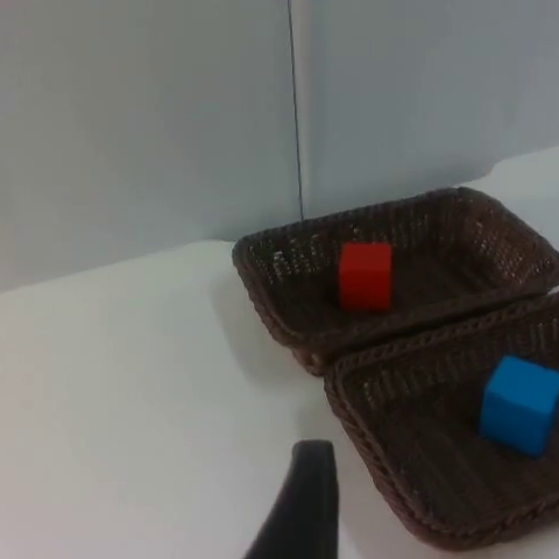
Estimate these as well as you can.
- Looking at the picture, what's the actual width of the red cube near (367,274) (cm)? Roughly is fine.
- About 5 cm.
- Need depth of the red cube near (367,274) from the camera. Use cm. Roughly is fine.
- The depth is 68 cm.
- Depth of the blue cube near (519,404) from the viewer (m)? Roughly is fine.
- 0.54 m.
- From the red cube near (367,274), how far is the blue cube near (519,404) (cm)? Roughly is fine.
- Looks like 20 cm.
